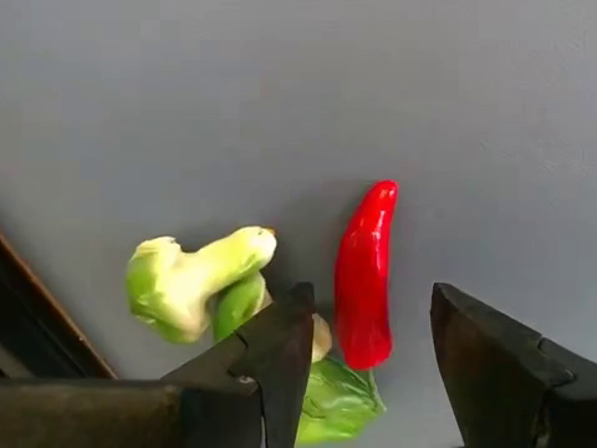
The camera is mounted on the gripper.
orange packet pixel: not in the image
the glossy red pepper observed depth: 4.2 inches
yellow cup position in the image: yellow cup not visible
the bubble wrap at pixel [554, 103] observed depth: can't see any bubble wrap
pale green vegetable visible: yes
